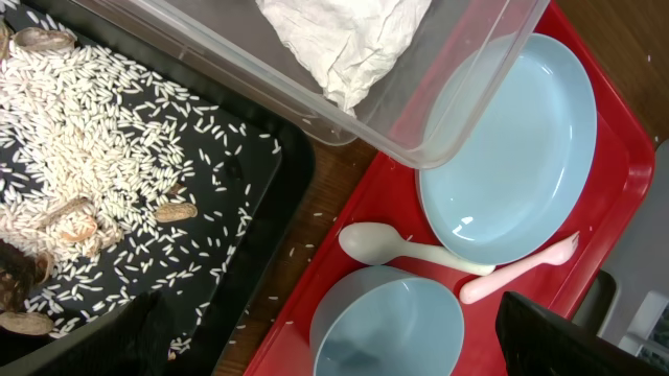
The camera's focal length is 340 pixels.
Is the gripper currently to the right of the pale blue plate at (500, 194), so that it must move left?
no
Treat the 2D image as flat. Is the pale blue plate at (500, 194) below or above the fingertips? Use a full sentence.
The pale blue plate at (500, 194) appears above the fingertips in the 2D image.
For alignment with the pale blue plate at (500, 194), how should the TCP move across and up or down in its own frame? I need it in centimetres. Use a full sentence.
The gripper should go 14.5 centimetres to the right and 6.3 centimetres down.
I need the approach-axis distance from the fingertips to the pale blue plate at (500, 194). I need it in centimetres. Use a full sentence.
For the fingertips to be even with the pale blue plate at (500, 194), the arm must advance 19.4 centimetres.
